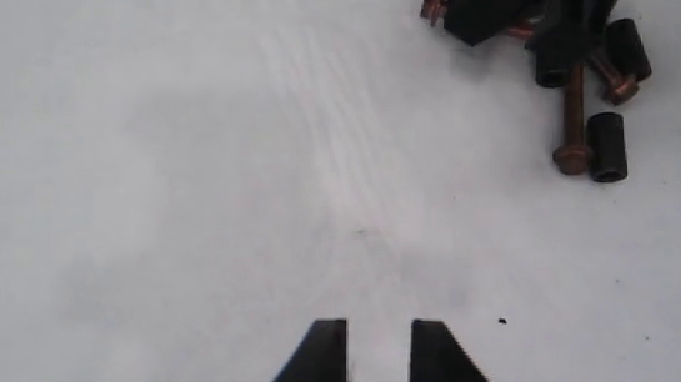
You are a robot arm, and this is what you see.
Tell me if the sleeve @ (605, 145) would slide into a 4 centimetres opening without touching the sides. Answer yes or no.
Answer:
Yes.
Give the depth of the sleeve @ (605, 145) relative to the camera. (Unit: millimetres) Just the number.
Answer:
329
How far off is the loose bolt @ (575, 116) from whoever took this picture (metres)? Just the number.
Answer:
0.340
